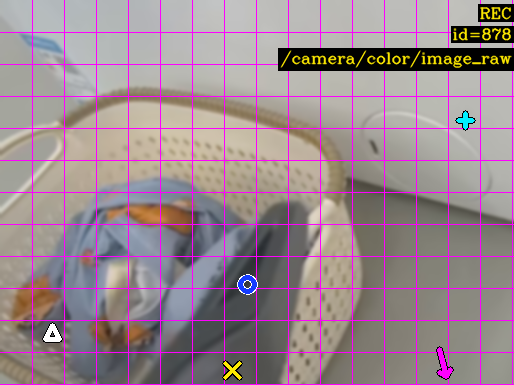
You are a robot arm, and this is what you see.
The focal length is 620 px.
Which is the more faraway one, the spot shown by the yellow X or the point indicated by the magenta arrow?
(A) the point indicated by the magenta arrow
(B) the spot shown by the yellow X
(A)
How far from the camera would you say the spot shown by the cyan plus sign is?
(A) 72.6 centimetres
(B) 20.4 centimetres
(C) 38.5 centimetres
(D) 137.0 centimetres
(C)
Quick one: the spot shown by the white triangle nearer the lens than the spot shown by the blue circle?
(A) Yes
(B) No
(B)
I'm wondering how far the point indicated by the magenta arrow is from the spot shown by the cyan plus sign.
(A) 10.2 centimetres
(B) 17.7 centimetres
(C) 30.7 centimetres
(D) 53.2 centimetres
(B)
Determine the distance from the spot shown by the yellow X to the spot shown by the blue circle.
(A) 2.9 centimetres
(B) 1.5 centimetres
(B)
